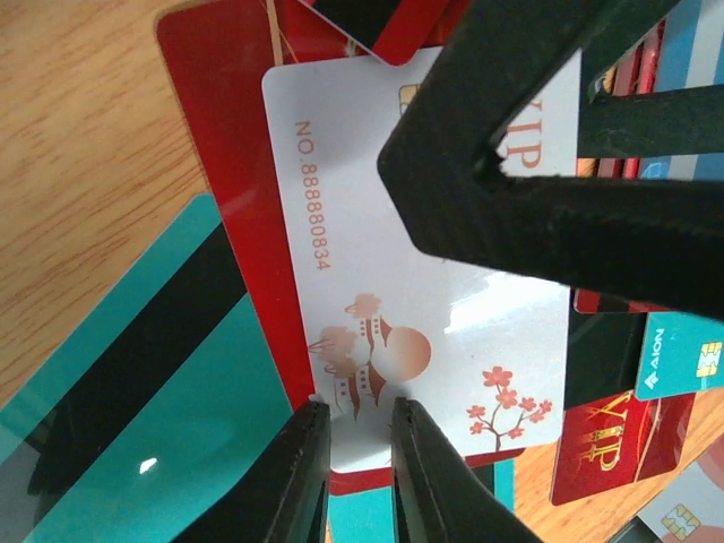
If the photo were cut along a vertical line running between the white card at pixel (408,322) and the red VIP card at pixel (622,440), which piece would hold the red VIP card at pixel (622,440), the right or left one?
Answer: right
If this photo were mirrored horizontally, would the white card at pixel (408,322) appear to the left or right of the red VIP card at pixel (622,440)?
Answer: right
